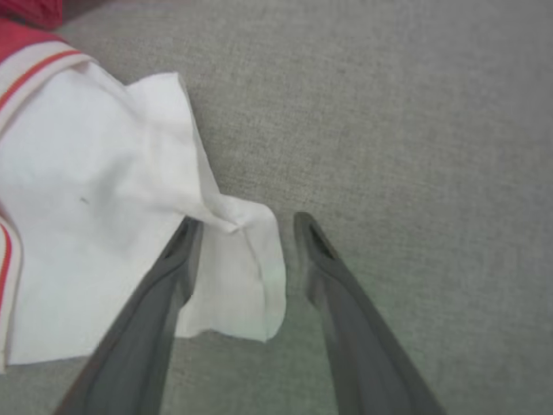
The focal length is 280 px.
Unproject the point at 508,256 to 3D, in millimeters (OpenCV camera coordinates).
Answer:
(98, 21, 127)

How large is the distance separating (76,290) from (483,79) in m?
0.21

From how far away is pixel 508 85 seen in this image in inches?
5.83

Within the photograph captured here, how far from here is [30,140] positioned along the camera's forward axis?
0.09 m

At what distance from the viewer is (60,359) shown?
0.347ft

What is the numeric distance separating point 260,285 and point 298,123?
0.07 m

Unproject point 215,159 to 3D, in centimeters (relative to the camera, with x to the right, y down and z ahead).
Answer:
(-2.7, -2.2, 12.4)

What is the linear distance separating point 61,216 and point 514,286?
7.25 inches

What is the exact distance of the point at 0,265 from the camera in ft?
0.34

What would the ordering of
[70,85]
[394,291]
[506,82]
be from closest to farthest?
[70,85] → [394,291] → [506,82]

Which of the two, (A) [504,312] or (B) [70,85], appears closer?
(B) [70,85]

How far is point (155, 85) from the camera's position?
0.11 meters

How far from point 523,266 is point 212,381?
138 mm

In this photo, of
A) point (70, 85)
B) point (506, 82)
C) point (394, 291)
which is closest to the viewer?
point (70, 85)

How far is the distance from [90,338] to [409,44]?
0.20 metres

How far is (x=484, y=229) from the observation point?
0.13 m

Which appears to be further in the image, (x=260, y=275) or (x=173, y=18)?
(x=173, y=18)

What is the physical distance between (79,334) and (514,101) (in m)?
0.23

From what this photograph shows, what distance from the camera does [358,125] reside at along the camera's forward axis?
0.440 ft

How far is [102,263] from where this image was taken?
0.11 meters

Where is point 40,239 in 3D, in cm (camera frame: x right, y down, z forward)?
(-9.7, 1.3, 10.4)

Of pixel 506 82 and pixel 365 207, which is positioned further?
pixel 506 82

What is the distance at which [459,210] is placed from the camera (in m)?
0.13
